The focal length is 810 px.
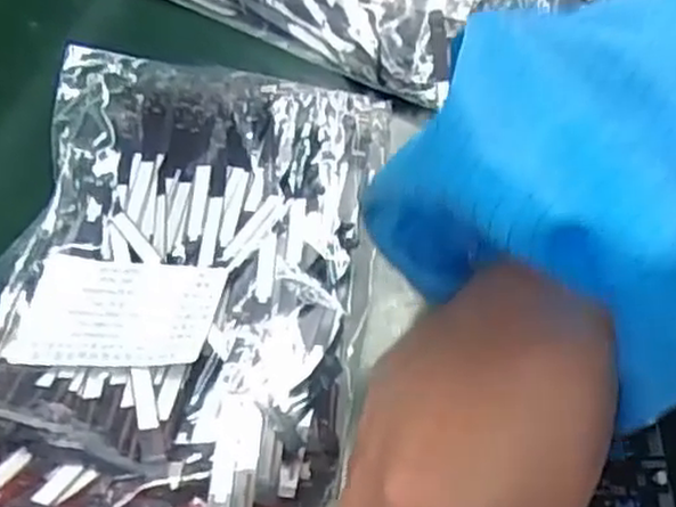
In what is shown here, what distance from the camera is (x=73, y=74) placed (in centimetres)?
37.4

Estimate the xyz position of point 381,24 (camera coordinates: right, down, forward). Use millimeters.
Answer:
(22, -112, 400)

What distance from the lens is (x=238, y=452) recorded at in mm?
258

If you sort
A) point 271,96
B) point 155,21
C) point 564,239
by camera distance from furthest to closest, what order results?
point 155,21
point 271,96
point 564,239

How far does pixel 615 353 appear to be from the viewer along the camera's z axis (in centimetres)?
20.4

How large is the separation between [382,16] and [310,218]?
0.403 ft

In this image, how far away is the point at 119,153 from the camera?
36.1 centimetres

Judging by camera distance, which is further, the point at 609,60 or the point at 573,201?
the point at 609,60

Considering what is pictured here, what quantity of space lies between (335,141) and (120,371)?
0.433 ft

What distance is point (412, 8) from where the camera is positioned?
0.392m

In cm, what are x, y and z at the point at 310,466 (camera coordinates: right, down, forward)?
(-0.9, 7.0, 26.8)

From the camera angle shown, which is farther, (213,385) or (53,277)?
(53,277)

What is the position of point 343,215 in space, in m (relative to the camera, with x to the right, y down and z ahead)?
(0.003, -0.016, 0.337)

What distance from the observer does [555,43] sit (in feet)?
0.730

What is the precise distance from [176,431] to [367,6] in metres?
0.235

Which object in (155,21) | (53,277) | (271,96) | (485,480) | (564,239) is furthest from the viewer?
(155,21)

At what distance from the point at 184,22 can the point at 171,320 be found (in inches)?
7.11

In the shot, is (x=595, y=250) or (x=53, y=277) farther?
(x=53, y=277)

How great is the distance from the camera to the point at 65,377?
0.289m

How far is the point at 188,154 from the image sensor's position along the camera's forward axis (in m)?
0.356

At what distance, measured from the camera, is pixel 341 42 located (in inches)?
15.66

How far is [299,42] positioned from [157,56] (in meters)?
0.068

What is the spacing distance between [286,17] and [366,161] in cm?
9.8
